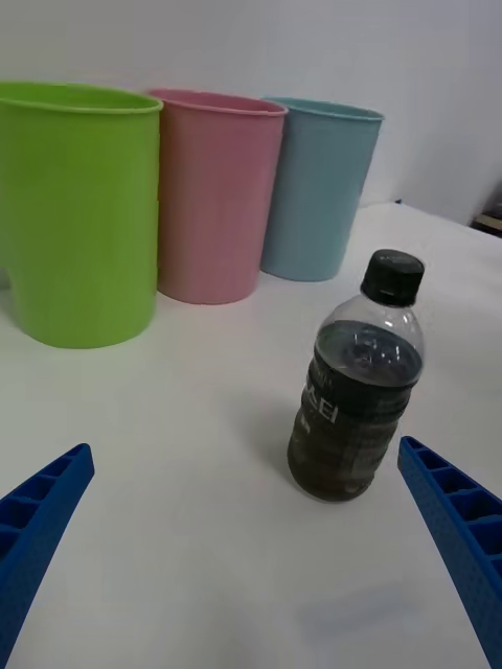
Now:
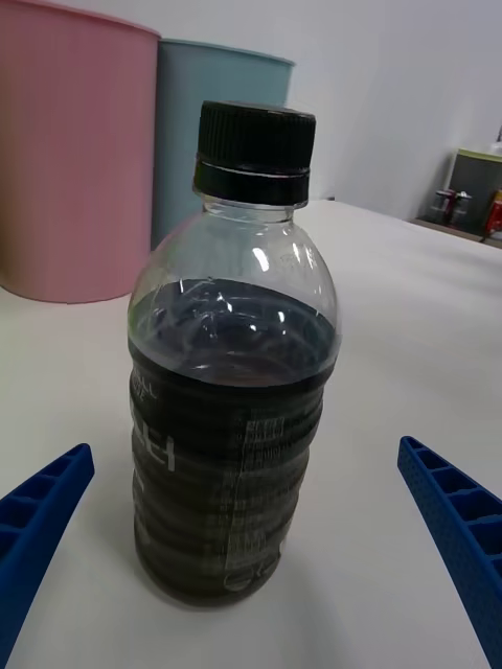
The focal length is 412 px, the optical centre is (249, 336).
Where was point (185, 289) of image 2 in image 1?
[357, 338]
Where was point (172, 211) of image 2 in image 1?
[277, 233]
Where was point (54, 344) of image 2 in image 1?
[204, 337]
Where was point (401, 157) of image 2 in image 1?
[469, 158]
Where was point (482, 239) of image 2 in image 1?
out of view
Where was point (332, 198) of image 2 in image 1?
[399, 200]
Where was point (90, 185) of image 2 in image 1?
[232, 223]
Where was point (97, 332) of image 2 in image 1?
[230, 329]
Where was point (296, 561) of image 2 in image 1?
[380, 484]
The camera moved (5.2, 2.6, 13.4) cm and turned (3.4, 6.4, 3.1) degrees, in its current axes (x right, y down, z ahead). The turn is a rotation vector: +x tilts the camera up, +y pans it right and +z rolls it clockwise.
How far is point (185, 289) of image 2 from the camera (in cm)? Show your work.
Match in image 1: (357, 338)
Lens distortion: small
Without the rotation = (357, 338) rotated by (-3.4, -6.4, -3.1) degrees = (310, 358)
Disparity in x = 310 - 185 = 125 px
Pixels from centre = 310 - 249 = 61 px
Depth = (focal length × move right - pixels from centre × move ahead) / disparity = (412 × 5.2 - 61 × 13.4) / 125 = (2142.4 - 817.4) / 125 = 1325 / 125 = 10.6 cm
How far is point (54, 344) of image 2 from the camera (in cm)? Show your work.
Match in image 1: (204, 337)
Lens distortion: small
Without the rotation = (204, 337) rotated by (-3.4, -6.4, -3.1) degrees = (157, 365)
Disparity in x = 157 - 54 = 103 px
Pixels from centre = 157 - 249 = -92 px
Depth = (focal length × move right - pixels from centre × move ahead) / disparity = (412 × 5.2 - (-92) × 13.4) / 103 = (2142.4 - (-1232.8)) / 103 = 3375.2 / 103 = 32.8 cm
